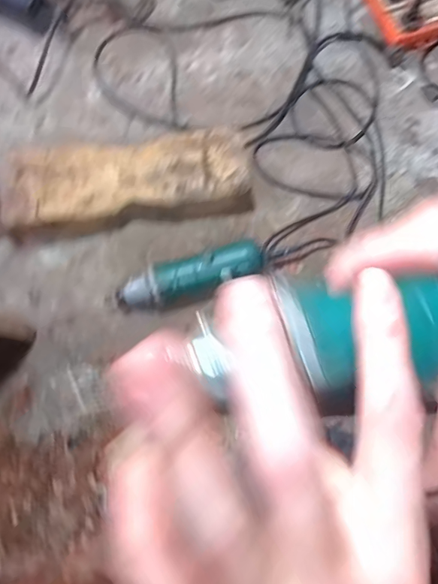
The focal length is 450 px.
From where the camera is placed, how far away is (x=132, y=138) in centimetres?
70.4

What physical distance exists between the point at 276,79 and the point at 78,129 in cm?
33.5

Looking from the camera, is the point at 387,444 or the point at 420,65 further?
the point at 420,65

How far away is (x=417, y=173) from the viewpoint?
661mm

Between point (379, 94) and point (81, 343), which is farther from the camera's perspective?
point (379, 94)

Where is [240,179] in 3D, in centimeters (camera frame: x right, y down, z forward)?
(3.0, -15.3, 60.3)

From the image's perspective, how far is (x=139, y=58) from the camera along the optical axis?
74.8 centimetres

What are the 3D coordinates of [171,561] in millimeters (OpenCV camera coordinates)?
(-12, 72, 130)

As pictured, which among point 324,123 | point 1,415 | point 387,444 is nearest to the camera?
point 387,444

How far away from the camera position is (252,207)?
659 mm

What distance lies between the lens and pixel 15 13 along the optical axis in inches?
29.75

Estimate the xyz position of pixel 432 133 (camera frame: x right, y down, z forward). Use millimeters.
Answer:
(338, -252, 678)

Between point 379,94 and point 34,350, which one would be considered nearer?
point 34,350

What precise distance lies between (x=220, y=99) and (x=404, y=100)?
30.0 centimetres

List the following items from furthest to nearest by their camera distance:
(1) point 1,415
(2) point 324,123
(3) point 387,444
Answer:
(2) point 324,123
(1) point 1,415
(3) point 387,444

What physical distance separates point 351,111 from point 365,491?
0.676 m

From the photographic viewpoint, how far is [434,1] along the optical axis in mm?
685

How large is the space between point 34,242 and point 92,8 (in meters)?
0.449

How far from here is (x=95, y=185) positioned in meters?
0.610

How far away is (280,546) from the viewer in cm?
12.6

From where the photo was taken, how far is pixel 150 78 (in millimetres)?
729

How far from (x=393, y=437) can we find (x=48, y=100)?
77.8 centimetres

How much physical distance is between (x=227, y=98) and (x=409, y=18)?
31.9cm
